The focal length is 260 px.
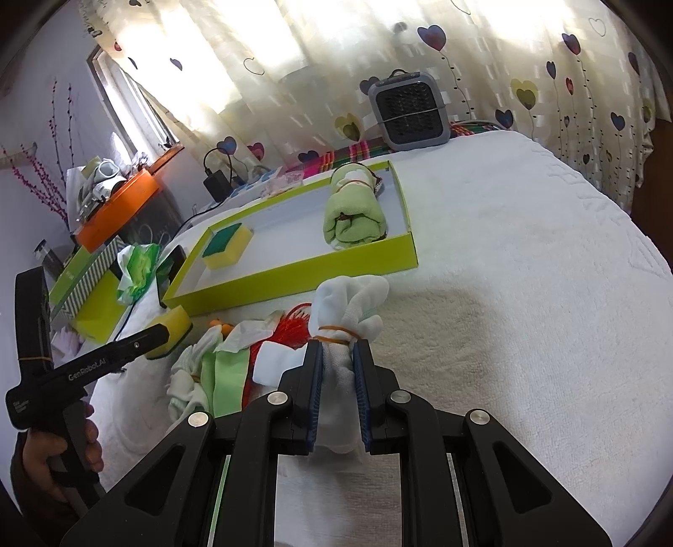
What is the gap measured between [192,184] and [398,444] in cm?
76.0

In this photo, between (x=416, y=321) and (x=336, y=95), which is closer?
(x=416, y=321)

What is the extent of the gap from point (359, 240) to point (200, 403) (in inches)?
7.00

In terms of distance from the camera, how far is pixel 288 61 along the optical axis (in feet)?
1.276

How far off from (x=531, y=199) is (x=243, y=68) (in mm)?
533

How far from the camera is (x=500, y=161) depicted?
0.826 ft

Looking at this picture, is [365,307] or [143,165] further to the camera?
[143,165]

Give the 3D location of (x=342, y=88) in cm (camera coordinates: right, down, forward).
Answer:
(1.6, -39.3, 41.8)

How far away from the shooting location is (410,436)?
0.058 metres

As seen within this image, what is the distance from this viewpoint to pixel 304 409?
0.234 feet

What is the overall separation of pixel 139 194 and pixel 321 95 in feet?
1.611

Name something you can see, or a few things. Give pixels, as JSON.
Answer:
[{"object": "rubber band", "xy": [338, 329]}]

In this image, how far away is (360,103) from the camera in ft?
1.446

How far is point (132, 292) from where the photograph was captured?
391 millimetres

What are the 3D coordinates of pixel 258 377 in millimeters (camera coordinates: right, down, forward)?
(-40, 50, 127)

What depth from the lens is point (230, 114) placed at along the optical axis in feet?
1.526

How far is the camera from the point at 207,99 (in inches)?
16.40

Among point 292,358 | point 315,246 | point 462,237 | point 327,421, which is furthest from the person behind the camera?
point 315,246
